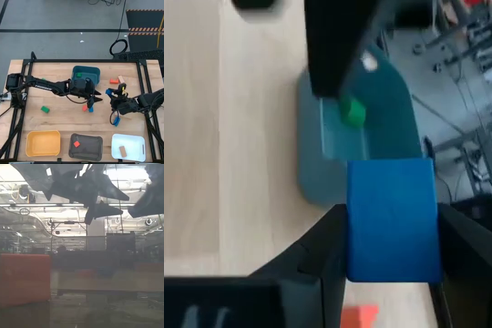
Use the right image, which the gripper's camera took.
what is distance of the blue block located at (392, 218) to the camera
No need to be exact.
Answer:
approximately 9 centimetres
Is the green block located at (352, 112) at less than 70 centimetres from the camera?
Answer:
yes
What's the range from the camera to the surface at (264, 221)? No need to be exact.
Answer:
approximately 26 centimetres
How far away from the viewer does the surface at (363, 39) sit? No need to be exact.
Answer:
approximately 12 centimetres
